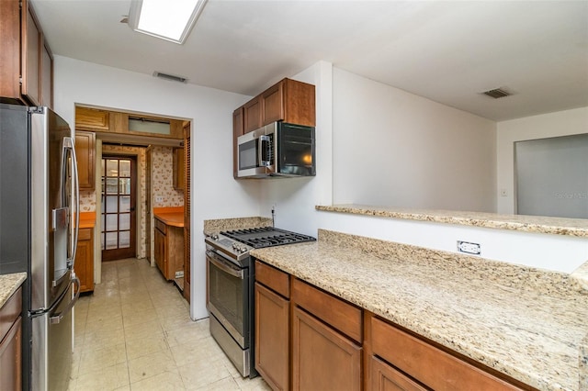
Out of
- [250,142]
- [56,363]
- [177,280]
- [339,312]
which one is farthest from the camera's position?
[177,280]

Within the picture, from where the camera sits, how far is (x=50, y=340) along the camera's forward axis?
4.74 ft

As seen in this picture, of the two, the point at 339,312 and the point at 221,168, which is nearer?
the point at 339,312

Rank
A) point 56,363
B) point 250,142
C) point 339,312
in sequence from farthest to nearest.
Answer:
point 250,142
point 56,363
point 339,312

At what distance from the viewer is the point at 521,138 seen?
13.5 ft

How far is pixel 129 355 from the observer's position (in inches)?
86.7

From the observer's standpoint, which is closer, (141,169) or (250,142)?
(250,142)

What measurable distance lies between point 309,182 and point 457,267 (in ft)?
4.45

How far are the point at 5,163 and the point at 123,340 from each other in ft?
5.96

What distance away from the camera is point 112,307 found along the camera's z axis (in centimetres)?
303

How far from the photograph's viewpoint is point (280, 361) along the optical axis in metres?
1.65

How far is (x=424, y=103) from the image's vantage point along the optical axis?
10.7 feet

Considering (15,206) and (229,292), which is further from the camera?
(229,292)

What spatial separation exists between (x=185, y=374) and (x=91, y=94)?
2.38 metres

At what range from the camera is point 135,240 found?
5121mm

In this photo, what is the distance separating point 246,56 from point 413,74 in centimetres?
159

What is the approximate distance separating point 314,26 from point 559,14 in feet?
5.10

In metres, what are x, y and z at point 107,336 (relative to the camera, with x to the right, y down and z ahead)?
(-1.70, 1.29, 2.47)

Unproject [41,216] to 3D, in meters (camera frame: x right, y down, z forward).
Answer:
(-1.27, 0.10, 1.37)

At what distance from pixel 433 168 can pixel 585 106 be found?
2.23 metres

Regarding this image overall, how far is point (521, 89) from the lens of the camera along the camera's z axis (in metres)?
3.01

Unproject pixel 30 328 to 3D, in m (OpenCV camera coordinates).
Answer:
(-1.32, 0.67, 1.36)

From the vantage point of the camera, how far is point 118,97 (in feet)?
7.95
